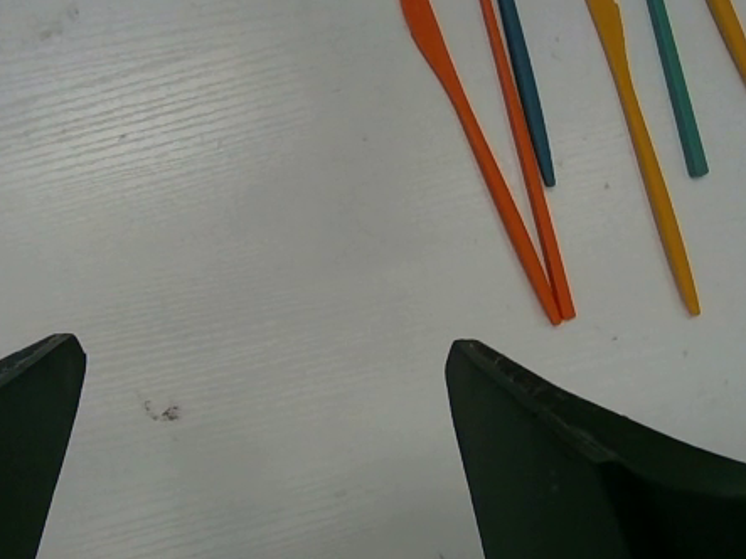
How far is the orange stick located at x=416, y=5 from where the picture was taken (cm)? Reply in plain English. Around 30.7 cm.
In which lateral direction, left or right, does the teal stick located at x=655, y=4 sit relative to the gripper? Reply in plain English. Confirmed: right.
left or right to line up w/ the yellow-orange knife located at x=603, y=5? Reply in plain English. Hmm, right.
